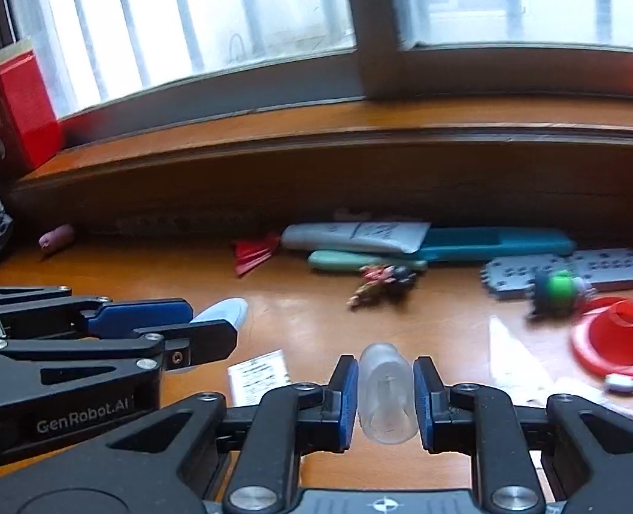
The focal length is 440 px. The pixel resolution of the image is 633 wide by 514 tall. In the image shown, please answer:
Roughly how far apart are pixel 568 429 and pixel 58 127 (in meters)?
0.82

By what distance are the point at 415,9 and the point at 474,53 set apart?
0.281 feet

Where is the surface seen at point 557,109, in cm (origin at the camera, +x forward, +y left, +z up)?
(32.9, -20.3, 13.0)

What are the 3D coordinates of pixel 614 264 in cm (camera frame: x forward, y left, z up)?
(28.6, -22.5, -0.5)

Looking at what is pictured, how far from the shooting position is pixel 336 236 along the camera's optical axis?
37.8 cm

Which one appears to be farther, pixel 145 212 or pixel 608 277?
pixel 145 212

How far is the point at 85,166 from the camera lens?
1.712 feet

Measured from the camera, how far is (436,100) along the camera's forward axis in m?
0.40

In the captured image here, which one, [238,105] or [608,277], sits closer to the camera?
[608,277]

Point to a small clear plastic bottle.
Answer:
(386, 392)

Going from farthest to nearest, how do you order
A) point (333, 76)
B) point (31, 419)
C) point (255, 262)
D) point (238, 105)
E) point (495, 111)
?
point (238, 105) > point (333, 76) > point (255, 262) > point (495, 111) > point (31, 419)

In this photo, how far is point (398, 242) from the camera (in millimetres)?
349

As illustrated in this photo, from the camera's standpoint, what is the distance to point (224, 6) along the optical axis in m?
0.58

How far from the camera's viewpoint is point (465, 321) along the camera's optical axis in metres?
0.29

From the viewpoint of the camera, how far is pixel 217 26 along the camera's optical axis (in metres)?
0.60

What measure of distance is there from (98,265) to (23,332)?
35.9 cm

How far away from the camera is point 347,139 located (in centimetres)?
37.1

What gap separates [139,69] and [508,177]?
64.6 cm
